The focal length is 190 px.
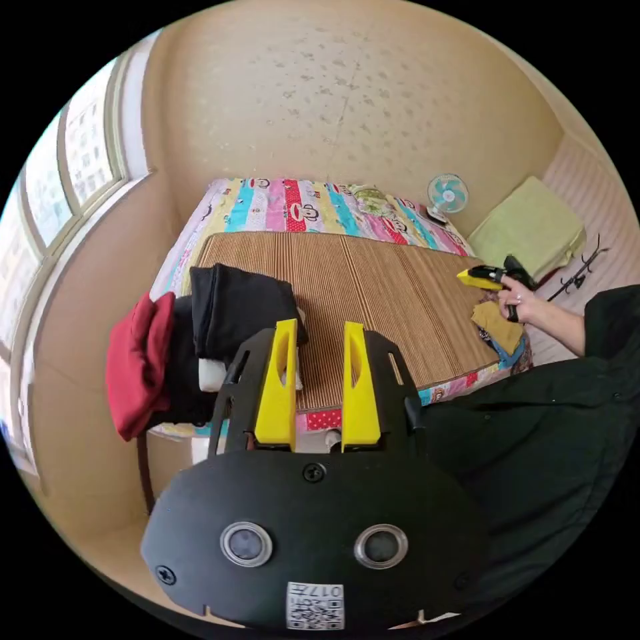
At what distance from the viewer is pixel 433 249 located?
1297 millimetres

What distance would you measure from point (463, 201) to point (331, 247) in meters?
1.617

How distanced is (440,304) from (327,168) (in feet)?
5.196

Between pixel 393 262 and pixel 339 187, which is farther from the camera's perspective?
pixel 339 187

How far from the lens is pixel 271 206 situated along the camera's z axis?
3.831ft

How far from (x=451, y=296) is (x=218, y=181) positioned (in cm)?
219.6

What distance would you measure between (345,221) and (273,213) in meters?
0.519

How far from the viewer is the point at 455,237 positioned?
1539 millimetres

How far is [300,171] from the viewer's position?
139.6cm

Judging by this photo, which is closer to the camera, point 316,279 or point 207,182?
point 316,279

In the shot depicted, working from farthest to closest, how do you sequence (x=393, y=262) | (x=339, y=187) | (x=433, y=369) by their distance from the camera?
(x=339, y=187) > (x=393, y=262) > (x=433, y=369)

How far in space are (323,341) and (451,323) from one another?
0.766 meters

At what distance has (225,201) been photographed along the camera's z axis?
1.119 metres

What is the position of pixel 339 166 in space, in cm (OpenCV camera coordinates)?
(15.0, -153.9, 139.3)

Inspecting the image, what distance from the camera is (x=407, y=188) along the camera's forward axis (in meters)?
1.612

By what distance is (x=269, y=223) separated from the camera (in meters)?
1.060

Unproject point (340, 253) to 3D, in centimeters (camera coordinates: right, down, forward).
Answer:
(9.4, -42.9, 102.6)

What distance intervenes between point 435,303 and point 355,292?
503 mm

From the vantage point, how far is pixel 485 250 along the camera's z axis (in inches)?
78.87

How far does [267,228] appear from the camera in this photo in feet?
3.395

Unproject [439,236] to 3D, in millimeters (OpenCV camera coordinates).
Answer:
(1093, -866, 1457)

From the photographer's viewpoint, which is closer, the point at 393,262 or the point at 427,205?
the point at 393,262

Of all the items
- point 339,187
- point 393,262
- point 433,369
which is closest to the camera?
point 433,369
